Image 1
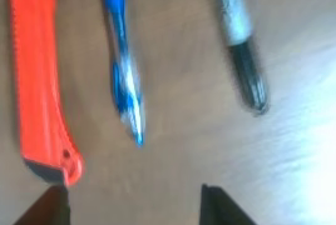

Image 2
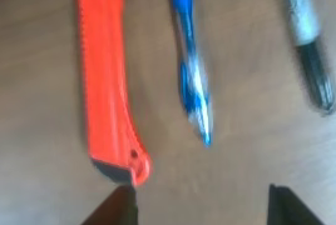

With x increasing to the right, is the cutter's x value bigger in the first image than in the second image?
No
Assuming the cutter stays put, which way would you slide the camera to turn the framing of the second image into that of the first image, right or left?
Right
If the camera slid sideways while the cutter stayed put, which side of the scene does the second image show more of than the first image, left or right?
Left
